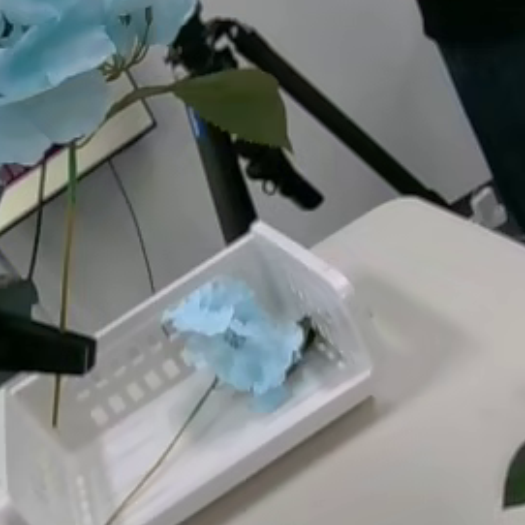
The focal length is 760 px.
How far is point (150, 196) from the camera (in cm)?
226.5
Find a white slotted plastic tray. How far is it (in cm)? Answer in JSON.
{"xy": [64, 493], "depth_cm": 79.1}
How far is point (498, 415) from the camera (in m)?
0.627
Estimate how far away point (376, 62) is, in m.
2.286
